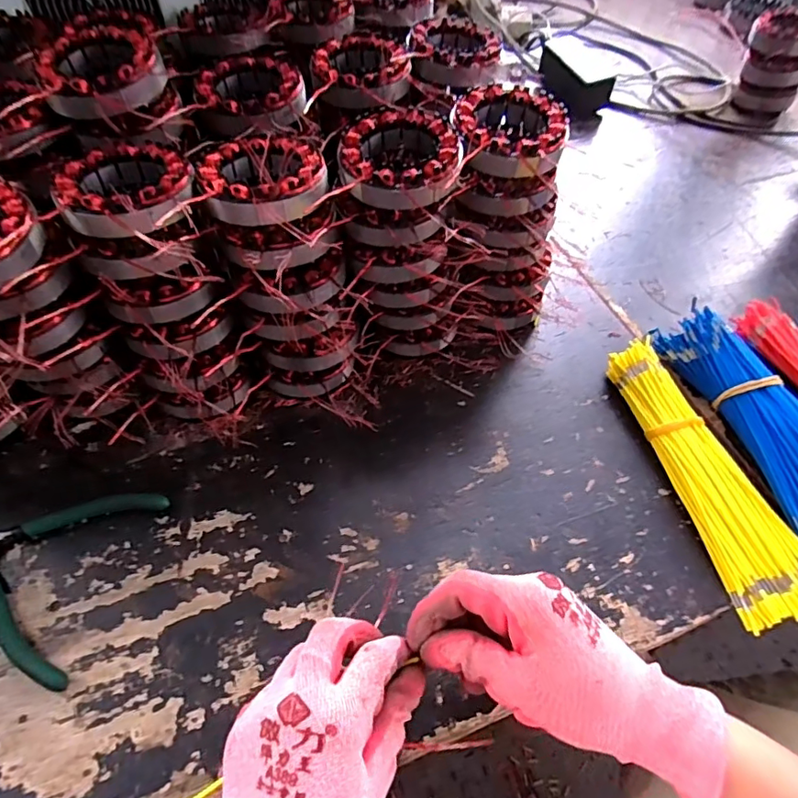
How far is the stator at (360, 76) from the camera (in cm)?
47.0
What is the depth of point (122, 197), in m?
0.340
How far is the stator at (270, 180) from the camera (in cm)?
36.5
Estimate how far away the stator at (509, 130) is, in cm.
40.2
